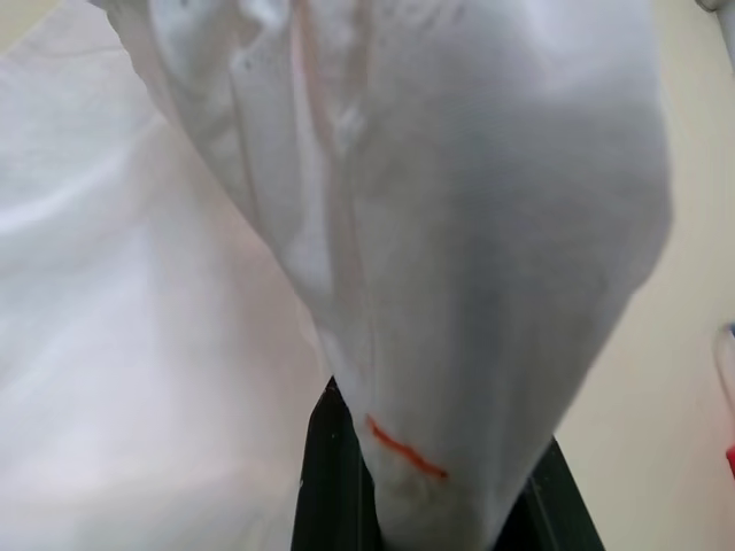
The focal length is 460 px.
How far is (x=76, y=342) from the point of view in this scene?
0.157m

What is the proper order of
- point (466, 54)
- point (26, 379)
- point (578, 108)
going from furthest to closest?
1. point (26, 379)
2. point (578, 108)
3. point (466, 54)

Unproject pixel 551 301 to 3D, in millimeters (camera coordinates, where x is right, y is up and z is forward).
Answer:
(25, -4, 60)

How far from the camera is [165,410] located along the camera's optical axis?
16.4 cm

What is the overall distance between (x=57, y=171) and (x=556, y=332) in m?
0.182

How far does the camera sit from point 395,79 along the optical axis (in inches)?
2.39

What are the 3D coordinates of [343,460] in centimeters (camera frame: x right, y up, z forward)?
(-0.3, -2.6, 6.2)

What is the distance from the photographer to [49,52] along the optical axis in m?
0.173

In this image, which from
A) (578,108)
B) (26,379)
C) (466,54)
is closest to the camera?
(466,54)

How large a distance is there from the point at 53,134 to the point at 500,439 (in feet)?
0.624

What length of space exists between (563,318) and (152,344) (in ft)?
0.498

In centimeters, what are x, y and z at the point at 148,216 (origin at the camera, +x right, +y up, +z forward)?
(-8.5, 2.3, 17.9)

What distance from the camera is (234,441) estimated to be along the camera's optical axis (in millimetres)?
170

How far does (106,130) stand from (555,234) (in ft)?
0.593

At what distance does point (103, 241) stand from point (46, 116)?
5.3 cm

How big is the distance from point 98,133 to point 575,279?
7.24 inches

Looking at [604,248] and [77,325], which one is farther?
[77,325]

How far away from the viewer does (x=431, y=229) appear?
61 millimetres

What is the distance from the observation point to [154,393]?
0.164m

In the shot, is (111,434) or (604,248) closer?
(604,248)

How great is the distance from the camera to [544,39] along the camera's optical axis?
7.2 cm

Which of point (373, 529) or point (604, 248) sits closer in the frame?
point (373, 529)

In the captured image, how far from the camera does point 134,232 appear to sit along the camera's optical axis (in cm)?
17.5
